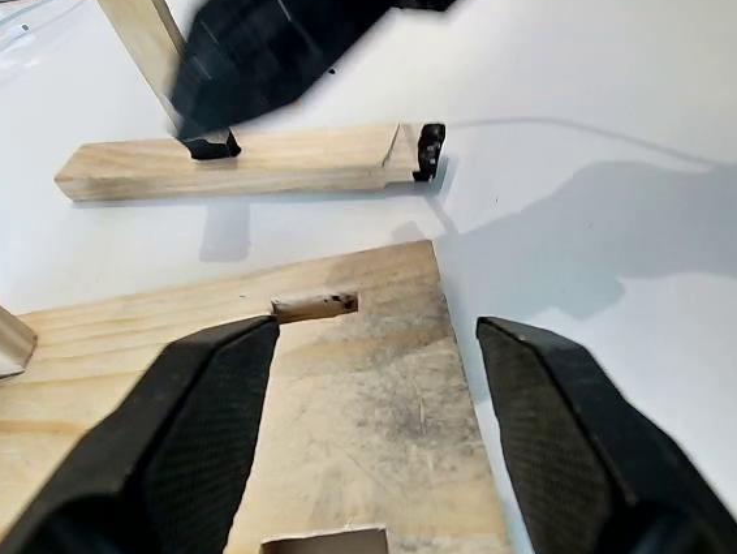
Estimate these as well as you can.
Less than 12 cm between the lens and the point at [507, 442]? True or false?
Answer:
true
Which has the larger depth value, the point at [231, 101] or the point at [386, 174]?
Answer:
the point at [386, 174]
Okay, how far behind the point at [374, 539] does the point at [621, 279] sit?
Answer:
approx. 6.4 cm
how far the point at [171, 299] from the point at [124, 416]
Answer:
approx. 12.7 cm
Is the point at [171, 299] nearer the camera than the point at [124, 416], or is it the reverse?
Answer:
the point at [124, 416]
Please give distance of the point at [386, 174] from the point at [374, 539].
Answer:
approx. 16.9 cm
